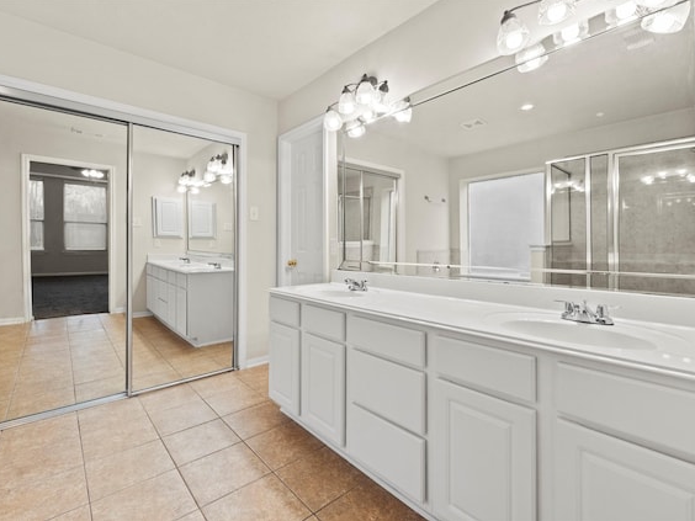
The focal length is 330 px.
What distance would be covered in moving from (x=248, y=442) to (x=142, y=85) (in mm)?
2537

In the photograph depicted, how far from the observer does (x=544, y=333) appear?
50.8 inches

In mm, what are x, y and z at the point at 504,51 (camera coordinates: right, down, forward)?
(701, -938, 1489)

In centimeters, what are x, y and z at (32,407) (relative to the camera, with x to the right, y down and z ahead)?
(-199, 93, 204)

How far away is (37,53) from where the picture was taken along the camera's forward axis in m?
1.97

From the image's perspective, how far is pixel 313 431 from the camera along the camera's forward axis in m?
1.79

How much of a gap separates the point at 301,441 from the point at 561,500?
1.30m

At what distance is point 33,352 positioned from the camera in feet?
6.91

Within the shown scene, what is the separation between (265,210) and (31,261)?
65.7 inches

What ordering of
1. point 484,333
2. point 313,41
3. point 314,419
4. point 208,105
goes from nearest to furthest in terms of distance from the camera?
point 484,333
point 314,419
point 313,41
point 208,105

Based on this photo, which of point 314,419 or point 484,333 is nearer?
point 484,333

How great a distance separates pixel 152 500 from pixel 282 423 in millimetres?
773

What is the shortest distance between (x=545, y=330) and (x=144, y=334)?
262 cm

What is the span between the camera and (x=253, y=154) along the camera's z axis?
2.95 meters

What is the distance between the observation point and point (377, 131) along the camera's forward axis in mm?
2219

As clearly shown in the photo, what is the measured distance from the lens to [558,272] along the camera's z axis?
144 cm

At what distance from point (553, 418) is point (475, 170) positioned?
1217mm

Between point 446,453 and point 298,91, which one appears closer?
point 446,453

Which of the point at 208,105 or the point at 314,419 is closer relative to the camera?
the point at 314,419

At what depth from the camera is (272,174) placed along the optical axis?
3088 mm

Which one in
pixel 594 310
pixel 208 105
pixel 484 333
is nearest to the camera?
pixel 484 333

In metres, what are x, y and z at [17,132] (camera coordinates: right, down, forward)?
(-2.02, -0.79, 1.97)

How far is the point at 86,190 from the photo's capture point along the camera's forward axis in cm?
227
